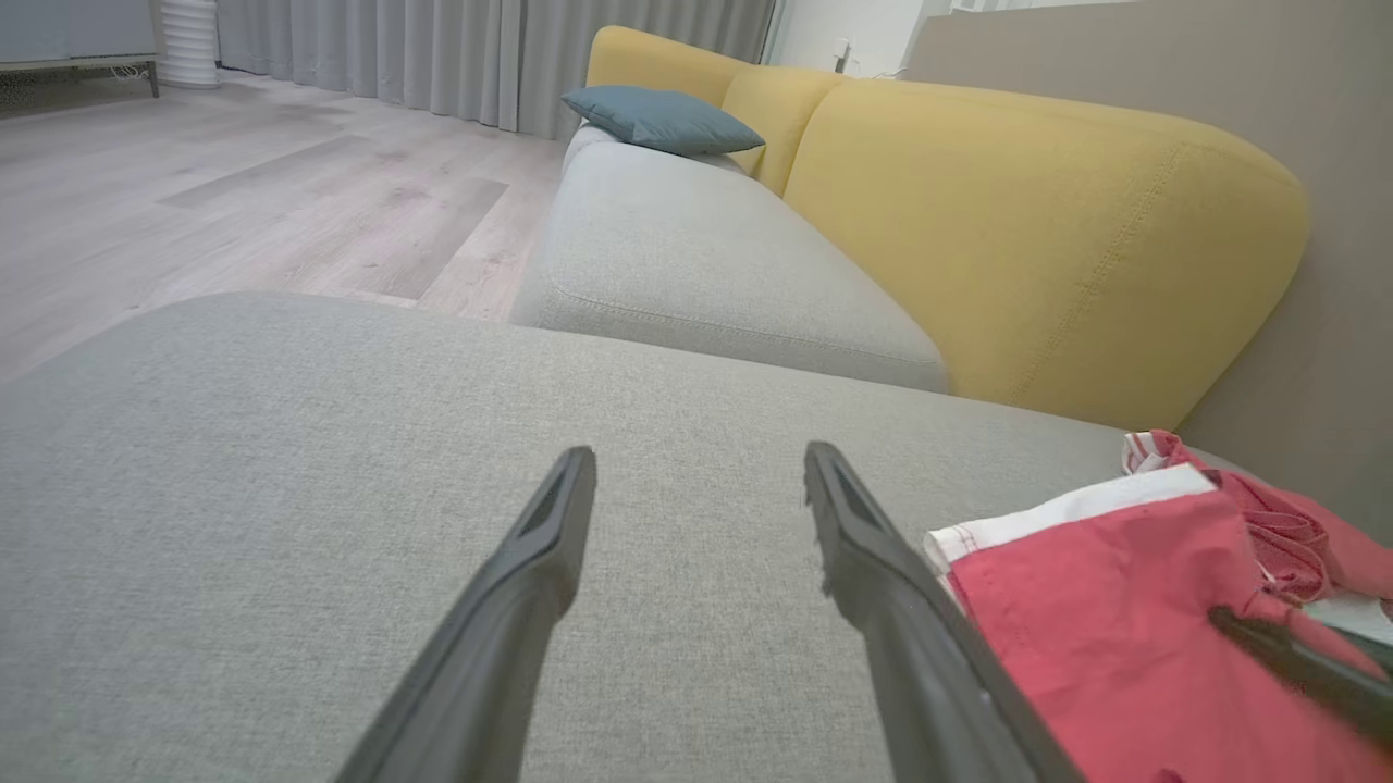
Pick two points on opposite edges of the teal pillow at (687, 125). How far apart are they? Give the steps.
Actual size ≈ 65.2 cm
Edges: (563, 95), (762, 143)
Size in the image = √((762 − 563)² + (143 − 95)²) = 205 px
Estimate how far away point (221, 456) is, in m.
0.229
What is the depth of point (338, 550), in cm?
20.3
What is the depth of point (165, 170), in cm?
142.5
